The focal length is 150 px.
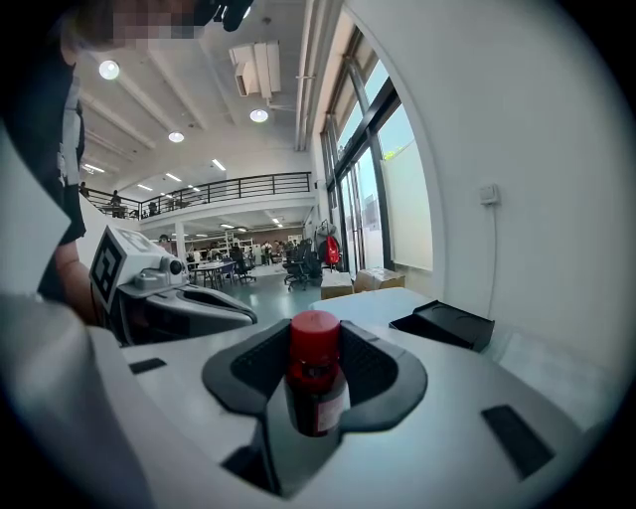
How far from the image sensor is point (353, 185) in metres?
2.646

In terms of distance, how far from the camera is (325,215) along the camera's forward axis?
14.850 ft

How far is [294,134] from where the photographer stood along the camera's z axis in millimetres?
4719

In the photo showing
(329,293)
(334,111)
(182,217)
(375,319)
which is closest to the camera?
(375,319)

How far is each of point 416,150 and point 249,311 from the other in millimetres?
1787

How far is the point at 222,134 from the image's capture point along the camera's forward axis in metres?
4.267

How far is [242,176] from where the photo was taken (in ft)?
15.286

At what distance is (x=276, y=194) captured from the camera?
4888 millimetres

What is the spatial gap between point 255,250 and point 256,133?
4.368 metres

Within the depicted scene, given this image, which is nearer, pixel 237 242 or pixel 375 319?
pixel 375 319

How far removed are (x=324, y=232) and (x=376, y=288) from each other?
94.91 inches

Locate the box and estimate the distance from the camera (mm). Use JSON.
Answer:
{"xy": [444, 325], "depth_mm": 352}

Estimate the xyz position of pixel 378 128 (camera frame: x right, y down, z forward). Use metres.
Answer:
(0.813, -1.663, 1.632)

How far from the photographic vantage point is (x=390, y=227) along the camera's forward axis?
5.820ft

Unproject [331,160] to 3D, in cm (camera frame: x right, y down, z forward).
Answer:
(38.0, -262.0, 396.3)

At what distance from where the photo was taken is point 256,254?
5243 millimetres

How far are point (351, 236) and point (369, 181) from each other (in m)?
1.201

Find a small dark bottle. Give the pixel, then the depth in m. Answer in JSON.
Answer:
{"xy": [316, 383], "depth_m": 0.083}

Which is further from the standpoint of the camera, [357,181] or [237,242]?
[237,242]
